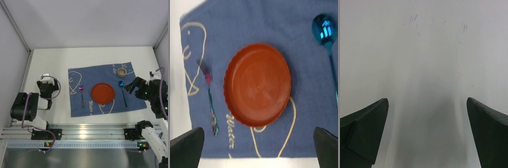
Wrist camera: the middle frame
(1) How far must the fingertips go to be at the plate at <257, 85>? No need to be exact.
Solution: around 26 centimeters
